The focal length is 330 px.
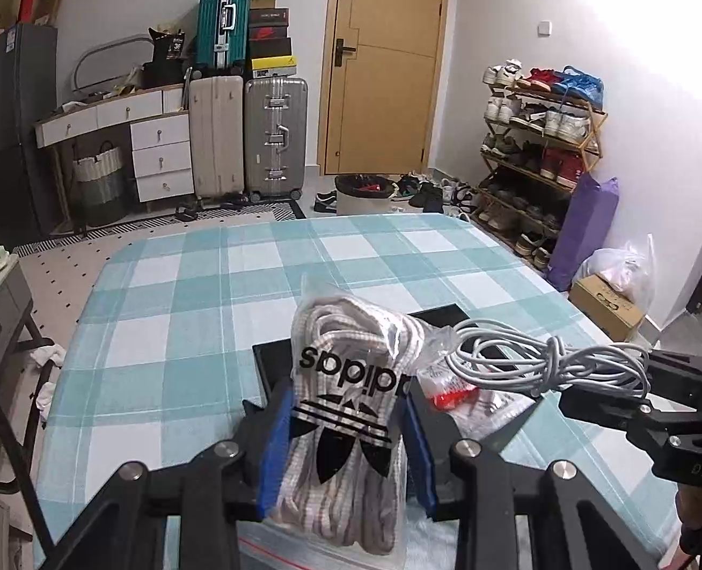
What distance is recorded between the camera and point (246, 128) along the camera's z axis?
5.252 feet

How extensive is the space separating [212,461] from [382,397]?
0.197ft

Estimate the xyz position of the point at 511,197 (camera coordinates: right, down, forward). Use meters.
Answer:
(0.853, -0.472, 1.565)

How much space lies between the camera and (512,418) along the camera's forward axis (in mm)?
182

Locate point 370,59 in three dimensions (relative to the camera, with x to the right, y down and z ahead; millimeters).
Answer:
(143, -1631, 1973)

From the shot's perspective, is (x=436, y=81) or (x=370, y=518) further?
(x=436, y=81)

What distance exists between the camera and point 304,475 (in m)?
0.099

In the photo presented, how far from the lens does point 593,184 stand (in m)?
1.052

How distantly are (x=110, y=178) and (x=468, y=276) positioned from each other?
192.2 cm

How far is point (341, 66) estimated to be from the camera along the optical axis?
1950 mm

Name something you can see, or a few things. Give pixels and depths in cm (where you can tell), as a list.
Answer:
- wooden door (382, 56): 198.0 cm
- black open box (436, 316)
- shoe rack (538, 154): 140.3 cm
- cable (538, 360)
- purple bag (584, 228): 114.3 cm
- checked tablecloth (162, 320): 33.2 cm

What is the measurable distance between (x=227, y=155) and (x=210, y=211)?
332 millimetres

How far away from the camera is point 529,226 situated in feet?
5.293

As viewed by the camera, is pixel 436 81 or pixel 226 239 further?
pixel 436 81

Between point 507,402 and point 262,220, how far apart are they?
63.63 inches

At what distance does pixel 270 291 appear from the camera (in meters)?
0.399

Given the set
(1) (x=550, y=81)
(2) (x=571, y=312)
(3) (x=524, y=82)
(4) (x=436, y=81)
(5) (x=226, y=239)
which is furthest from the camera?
(4) (x=436, y=81)

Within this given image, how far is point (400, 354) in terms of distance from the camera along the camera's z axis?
0.381 feet
